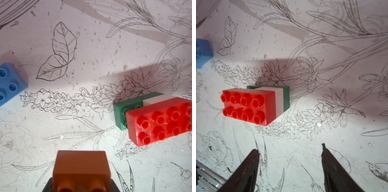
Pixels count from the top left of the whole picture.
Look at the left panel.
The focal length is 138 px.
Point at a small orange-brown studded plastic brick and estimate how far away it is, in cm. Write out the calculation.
Pixel: (81, 168)
Edge pixels: (53, 186), (109, 186)
Apparent size = 109 - 53 = 56 px
Actual size ≈ 3.1 cm
Distance from the camera = focal length × actual size / apparent size = 138 × 3.1 / 56 = 7.6 cm
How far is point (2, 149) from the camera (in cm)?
18.3
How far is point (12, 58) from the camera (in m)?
0.160
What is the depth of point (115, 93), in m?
0.188
